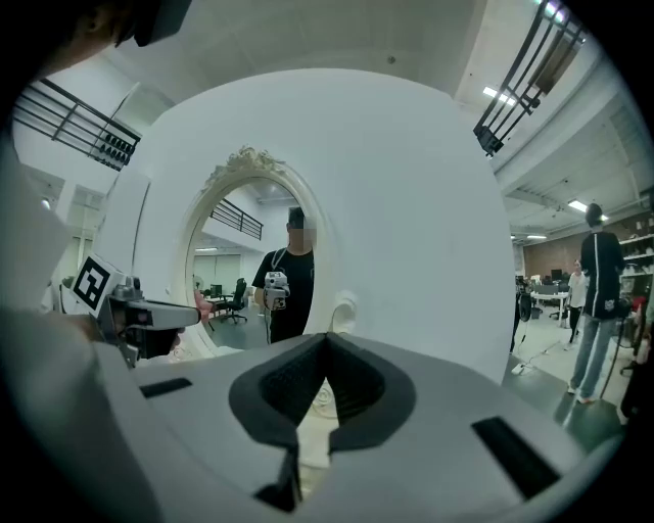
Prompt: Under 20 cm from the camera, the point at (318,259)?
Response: no

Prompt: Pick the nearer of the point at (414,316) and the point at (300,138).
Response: the point at (414,316)

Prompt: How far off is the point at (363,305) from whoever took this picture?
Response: 32.4 cm

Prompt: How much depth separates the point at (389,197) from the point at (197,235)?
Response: 9.7 cm

